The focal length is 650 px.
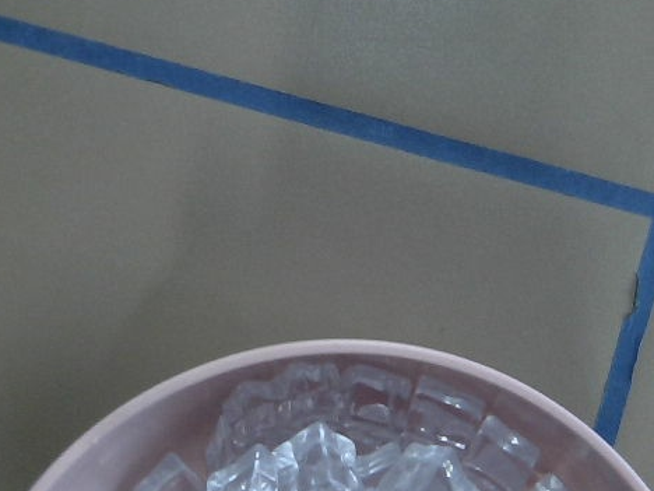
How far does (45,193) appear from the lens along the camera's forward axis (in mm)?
259

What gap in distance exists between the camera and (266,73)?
0.263m

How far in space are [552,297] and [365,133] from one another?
0.101 m

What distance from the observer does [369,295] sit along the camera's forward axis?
0.262 m

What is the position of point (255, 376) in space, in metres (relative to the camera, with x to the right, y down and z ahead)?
(-0.024, 0.043, 0.212)

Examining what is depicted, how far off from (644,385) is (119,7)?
0.863ft

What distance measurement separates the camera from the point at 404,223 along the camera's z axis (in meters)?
0.263

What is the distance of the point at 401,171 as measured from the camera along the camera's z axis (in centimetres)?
26.4

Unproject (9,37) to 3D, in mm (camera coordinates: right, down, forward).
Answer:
(-127, -83, 260)

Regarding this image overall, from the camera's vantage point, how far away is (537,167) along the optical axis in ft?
0.869

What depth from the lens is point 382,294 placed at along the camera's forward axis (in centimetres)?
26.3

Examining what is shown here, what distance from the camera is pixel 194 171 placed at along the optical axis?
26.1 centimetres

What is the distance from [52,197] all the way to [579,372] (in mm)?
226

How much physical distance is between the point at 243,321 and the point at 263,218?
4.2 centimetres

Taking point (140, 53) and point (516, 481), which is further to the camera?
point (140, 53)

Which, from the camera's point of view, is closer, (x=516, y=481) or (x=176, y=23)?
(x=516, y=481)

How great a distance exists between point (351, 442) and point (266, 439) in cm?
2.8

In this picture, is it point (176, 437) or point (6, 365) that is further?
point (6, 365)

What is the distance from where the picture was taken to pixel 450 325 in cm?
26.3

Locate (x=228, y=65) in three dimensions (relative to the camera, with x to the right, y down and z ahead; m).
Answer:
(-0.040, -0.072, 0.262)

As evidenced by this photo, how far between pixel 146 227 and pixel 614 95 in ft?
0.647
